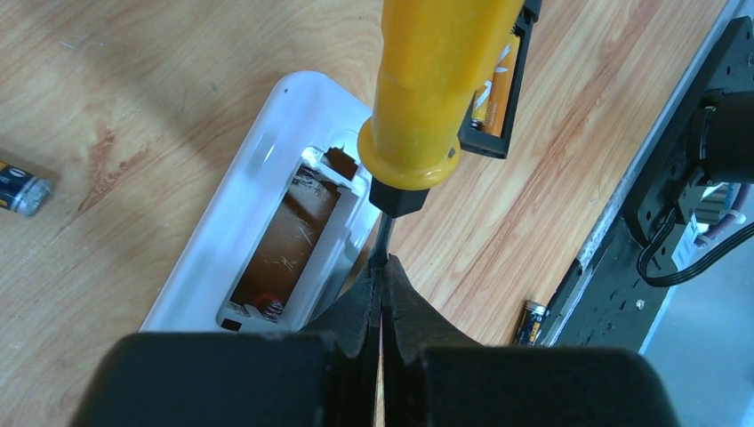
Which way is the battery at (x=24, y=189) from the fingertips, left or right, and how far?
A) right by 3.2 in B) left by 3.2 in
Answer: B)
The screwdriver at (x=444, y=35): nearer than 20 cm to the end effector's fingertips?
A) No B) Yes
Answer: B)
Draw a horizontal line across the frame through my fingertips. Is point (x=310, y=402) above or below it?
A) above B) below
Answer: B)
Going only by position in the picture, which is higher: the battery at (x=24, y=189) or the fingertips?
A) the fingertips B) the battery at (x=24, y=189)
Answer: B)
